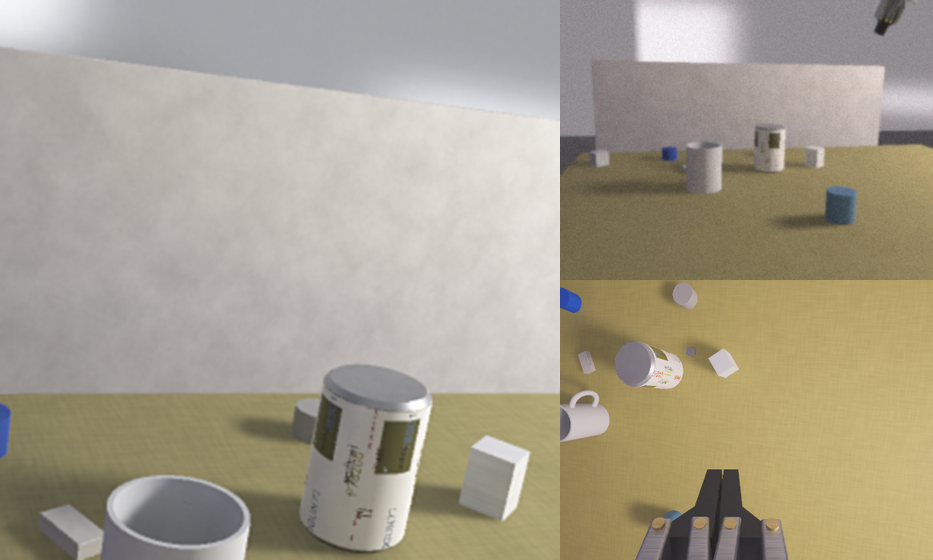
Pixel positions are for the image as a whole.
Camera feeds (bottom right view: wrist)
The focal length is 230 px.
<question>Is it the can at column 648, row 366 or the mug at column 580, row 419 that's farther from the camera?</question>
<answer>The mug</answer>
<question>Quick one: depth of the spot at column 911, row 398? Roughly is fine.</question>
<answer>40 centimetres</answer>
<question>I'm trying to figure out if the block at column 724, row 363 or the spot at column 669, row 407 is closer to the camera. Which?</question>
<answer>The block at column 724, row 363</answer>
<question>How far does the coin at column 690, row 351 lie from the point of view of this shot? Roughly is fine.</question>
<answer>45 centimetres</answer>
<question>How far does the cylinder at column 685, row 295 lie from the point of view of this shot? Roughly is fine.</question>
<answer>42 centimetres</answer>
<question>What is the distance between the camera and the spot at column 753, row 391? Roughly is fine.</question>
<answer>44 centimetres</answer>
